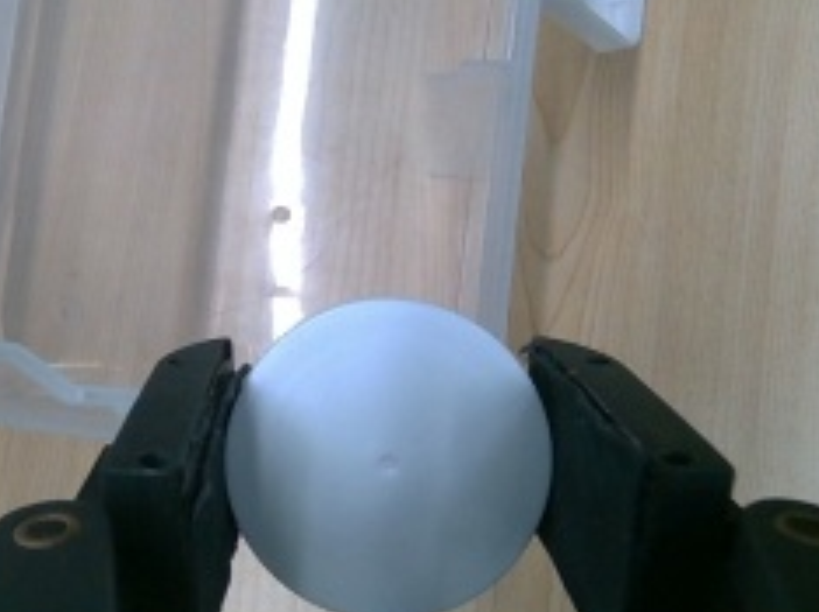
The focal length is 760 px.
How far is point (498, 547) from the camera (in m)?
0.09
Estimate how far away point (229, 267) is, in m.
0.29
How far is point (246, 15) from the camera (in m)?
0.29
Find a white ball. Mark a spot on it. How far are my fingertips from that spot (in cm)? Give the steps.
Where the fingertips would meet: at (369, 407), depth ≈ 11.4 cm
White ball: at (390, 442), depth ≈ 8.9 cm
Ahead = object depth - fingertip depth = 8.9 - 11.4 = -2.5 cm
Right of the fingertips ≈ 0.0 cm
Down from the fingertips ≈ 0.2 cm
Total distance = sqrt(ahead^2 + right^2 + down^2) = sqrt((-2.5)^2 + 0.0^2 + 0.2^2) = 2.5 cm
